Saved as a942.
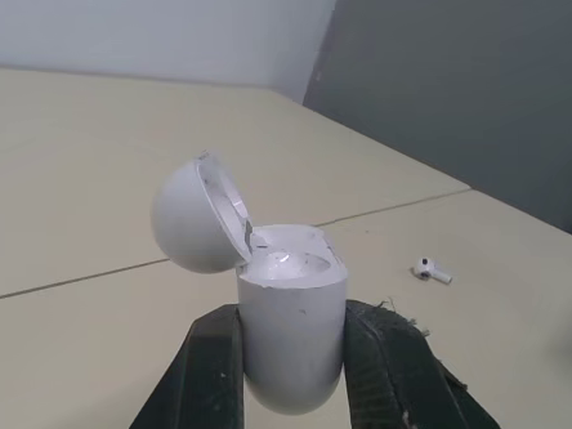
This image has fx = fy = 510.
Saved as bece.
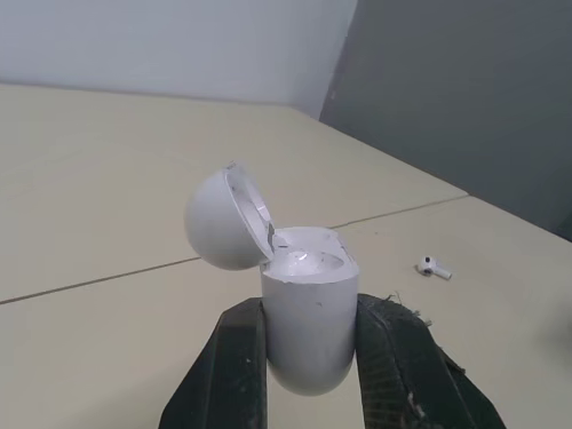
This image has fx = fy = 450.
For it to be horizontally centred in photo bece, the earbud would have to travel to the left.
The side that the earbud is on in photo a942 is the right.
